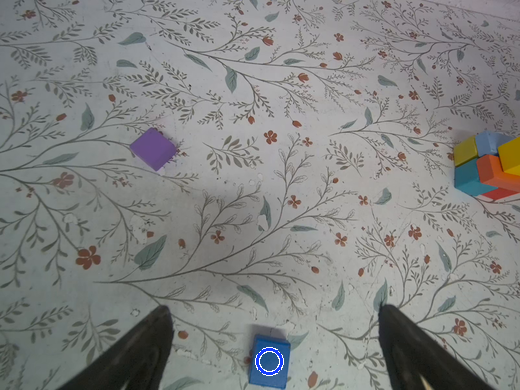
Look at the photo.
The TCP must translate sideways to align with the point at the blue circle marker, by 0.2 inches left.
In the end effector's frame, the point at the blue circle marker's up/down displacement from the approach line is 4.1 inches down.
